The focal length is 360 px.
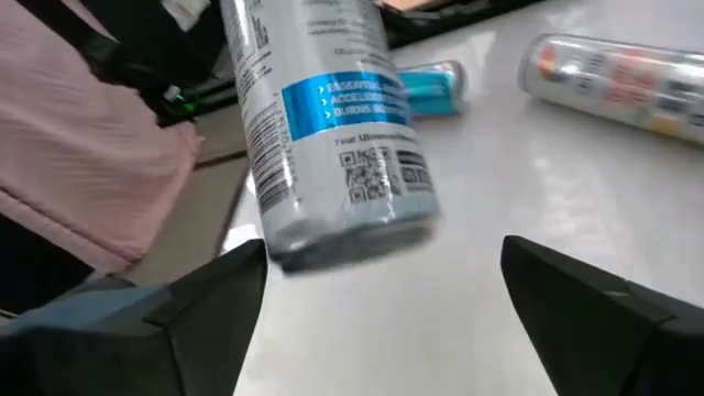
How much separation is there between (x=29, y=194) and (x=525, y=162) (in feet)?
6.02

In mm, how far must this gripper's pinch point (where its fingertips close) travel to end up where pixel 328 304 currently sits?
214

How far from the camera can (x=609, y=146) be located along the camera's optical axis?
0.29 m

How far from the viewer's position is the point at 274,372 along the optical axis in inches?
11.40

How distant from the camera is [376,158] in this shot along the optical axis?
0.10 metres

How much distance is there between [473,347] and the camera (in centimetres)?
24.1

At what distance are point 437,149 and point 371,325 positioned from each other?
7.41 inches

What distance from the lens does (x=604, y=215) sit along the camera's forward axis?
25.8 centimetres

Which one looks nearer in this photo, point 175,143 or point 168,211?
point 168,211

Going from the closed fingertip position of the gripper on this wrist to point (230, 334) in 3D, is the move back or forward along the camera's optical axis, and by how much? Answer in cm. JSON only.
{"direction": "back", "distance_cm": 2.9}

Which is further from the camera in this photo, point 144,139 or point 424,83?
point 144,139

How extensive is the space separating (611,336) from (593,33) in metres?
0.42

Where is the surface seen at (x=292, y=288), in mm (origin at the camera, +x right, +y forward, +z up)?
(-55, 334, -87)

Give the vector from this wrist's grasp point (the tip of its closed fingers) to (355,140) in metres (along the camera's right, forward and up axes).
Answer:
(-0.009, -0.008, 0.035)

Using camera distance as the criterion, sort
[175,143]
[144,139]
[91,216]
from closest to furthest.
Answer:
[91,216] < [144,139] < [175,143]

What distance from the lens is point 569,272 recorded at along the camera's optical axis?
3.05 inches

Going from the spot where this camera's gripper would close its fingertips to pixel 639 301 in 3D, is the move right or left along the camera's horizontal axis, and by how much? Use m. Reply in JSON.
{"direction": "right", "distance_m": 0.042}

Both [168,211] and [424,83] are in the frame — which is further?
[168,211]

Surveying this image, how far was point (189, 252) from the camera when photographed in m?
1.77

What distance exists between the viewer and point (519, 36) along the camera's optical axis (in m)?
0.42

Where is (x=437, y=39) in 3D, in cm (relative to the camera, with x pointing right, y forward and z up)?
(12.2, 49.4, 22.1)

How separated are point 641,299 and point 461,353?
0.20 meters

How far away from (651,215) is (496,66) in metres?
0.23

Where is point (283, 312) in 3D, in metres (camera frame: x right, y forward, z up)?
(-0.060, 0.321, -0.105)

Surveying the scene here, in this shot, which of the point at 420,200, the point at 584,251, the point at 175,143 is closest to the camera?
the point at 420,200

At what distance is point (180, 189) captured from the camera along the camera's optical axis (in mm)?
2202
